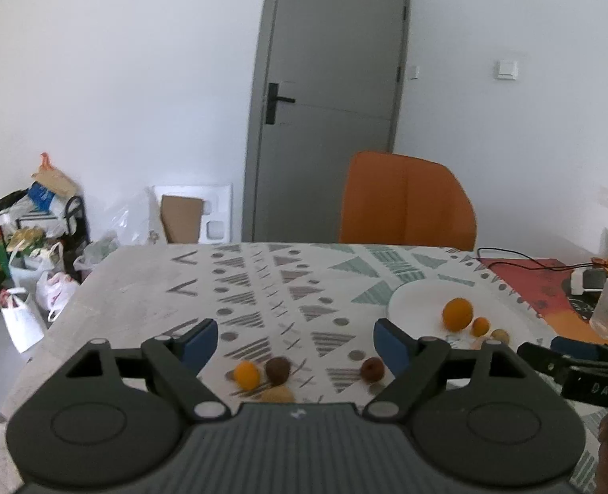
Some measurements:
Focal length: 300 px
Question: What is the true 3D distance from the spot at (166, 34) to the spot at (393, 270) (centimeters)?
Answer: 164.8 centimeters or so.

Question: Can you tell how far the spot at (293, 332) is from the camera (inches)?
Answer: Approximately 12.1 inches.

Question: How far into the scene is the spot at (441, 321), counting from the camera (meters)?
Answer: It's 0.346 meters away.

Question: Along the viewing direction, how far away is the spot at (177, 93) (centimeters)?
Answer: I'd estimate 134.1 centimeters.

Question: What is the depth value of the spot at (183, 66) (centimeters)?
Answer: I'd say 128.1 centimeters.

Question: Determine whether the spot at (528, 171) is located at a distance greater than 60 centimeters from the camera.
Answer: Yes

